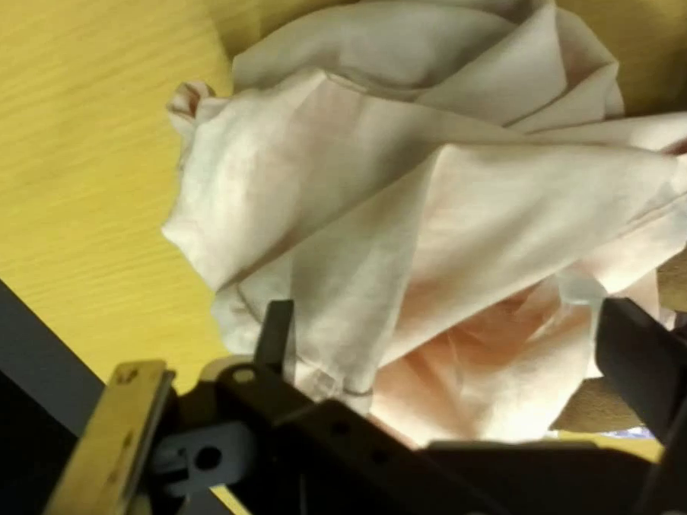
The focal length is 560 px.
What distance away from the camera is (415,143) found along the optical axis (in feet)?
0.612

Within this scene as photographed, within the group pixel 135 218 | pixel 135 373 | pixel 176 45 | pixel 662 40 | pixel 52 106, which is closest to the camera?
pixel 135 373

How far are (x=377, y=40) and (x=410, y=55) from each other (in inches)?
0.52

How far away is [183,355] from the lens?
1.318ft

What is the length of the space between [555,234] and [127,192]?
0.235 m

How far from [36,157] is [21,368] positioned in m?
1.815

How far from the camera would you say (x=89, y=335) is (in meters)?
0.405

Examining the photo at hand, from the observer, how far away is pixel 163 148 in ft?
0.966

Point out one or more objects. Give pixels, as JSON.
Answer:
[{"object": "crumpled pale-pink cloth", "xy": [427, 208]}]

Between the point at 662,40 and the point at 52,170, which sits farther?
the point at 52,170

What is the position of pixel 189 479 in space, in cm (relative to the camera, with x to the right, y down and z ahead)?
(-3.1, 4.5, 11.3)

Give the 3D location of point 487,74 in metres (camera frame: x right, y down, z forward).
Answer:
(0.050, -0.063, 0.192)

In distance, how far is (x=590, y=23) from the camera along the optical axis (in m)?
0.228

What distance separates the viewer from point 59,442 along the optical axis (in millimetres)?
2044

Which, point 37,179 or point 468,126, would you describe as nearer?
point 468,126

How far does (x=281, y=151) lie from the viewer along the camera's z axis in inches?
7.73

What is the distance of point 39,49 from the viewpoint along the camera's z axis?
27.0cm

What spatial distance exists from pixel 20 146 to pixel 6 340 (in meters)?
1.723
